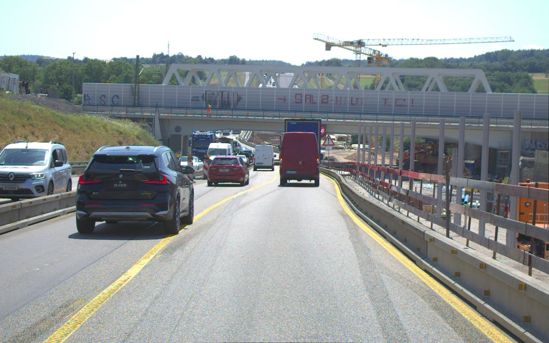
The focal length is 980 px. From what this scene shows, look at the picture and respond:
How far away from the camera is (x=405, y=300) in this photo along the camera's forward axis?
10.3m

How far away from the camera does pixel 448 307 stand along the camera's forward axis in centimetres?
990

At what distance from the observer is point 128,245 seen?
15.7 meters

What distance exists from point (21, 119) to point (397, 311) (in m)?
69.5

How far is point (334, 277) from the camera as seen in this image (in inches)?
475

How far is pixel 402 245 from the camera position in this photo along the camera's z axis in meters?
16.5

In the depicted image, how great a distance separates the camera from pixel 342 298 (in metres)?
10.3

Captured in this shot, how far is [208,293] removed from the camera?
10.6m

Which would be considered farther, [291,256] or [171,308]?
[291,256]

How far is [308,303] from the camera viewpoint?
32.7ft

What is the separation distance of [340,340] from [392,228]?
10586 mm

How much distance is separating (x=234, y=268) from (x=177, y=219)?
4.43 metres

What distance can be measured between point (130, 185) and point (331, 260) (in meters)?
4.29

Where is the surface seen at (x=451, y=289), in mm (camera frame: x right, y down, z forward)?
(2028, 1378, 11144)

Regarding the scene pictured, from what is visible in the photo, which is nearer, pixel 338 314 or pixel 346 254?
pixel 338 314

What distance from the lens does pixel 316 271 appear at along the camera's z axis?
12632mm

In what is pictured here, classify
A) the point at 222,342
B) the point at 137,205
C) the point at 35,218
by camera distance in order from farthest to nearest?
the point at 35,218 > the point at 137,205 > the point at 222,342

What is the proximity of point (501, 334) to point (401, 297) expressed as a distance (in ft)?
7.57

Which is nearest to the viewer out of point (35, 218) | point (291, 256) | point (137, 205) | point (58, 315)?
point (58, 315)

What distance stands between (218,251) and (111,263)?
225cm

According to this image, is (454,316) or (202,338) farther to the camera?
(454,316)

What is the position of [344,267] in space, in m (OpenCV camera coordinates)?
(0.96, 1.33, 13.14)

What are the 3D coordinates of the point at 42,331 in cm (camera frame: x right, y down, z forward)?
(-193, 137, 822)
